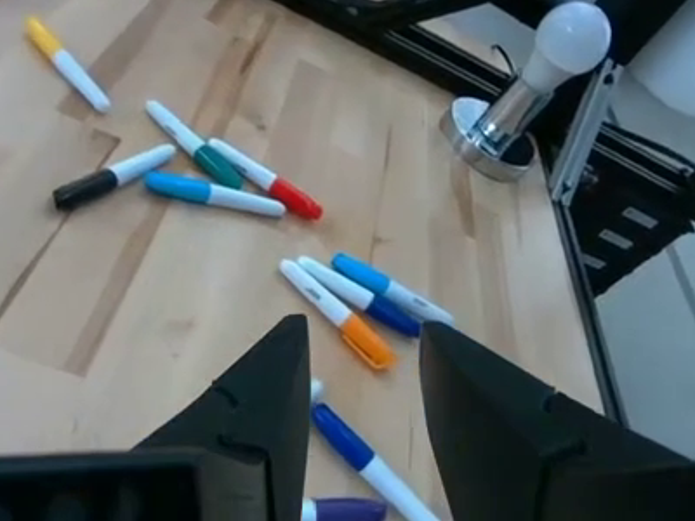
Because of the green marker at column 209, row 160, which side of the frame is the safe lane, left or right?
Right
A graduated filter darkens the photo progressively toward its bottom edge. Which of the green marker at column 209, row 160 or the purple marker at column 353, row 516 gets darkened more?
The purple marker
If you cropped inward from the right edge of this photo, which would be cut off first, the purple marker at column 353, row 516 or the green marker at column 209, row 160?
The purple marker
